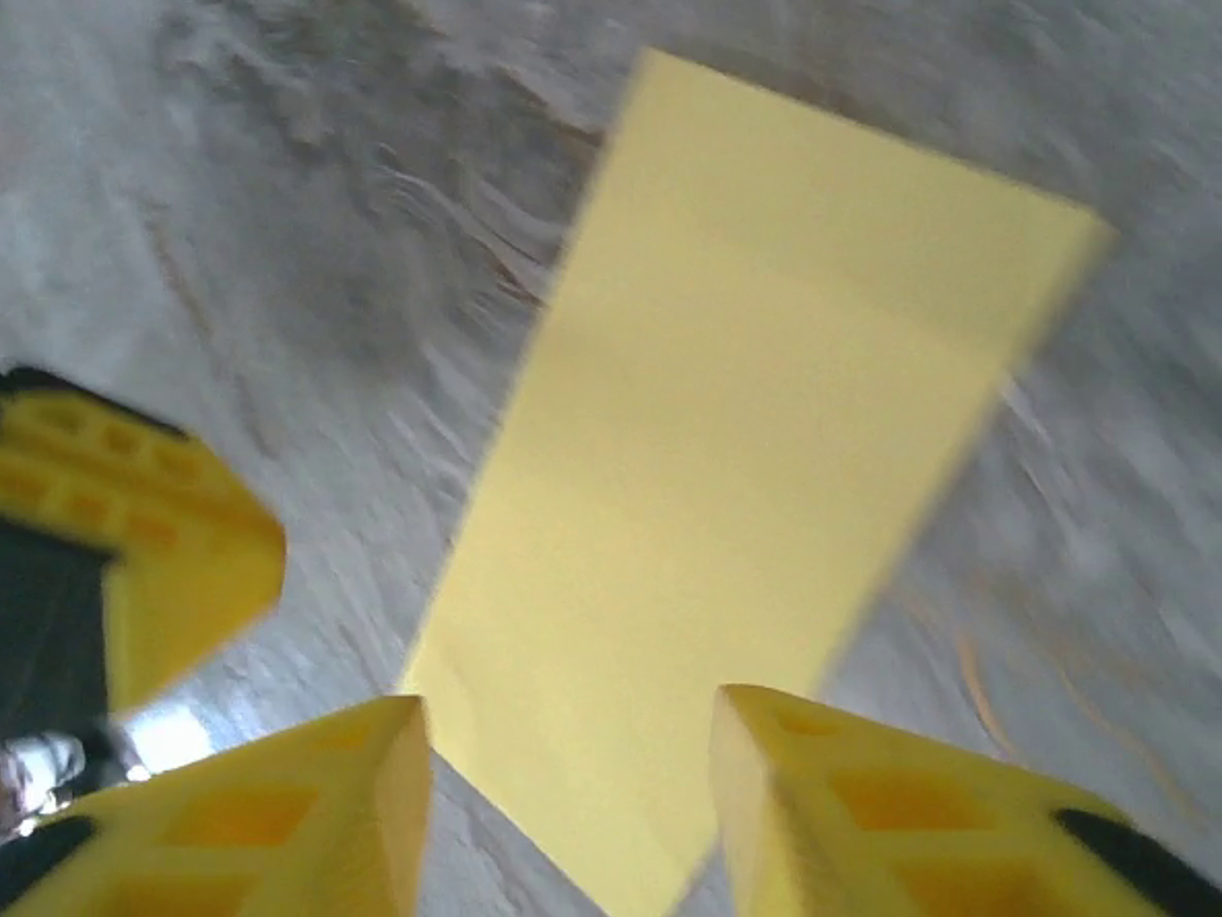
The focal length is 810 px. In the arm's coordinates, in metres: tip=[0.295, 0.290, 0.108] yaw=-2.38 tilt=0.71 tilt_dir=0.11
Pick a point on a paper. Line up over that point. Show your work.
Paper: pixel (797, 304)
Going straight down, the gripper lands at: (820, 573)
Offset right in the image ≈ -0.003 m
Offset up in the image ≈ 0.057 m
Image right, in the arm's axes = (cos(yaw), sin(yaw)) = (cos(-2.38), sin(-2.38)) = (-0.724, -0.690)
Image up, in the arm's axes = (-sin(yaw), cos(yaw)) = (0.690, -0.724)
Move = offset right · image right + offset up · image up = -0.003 · (-0.724, -0.690) + 0.057 · (0.690, -0.724) = (0.042, -0.039) m
New position = tip + move = (0.295, 0.290) + (0.042, -0.039) = (0.337, 0.251) m
Length of the move = √(0.042² + (-0.039)²) = 0.057 m
Lined up before moving (within 0.02 m)? 0.057 ≥ 0.02, so no
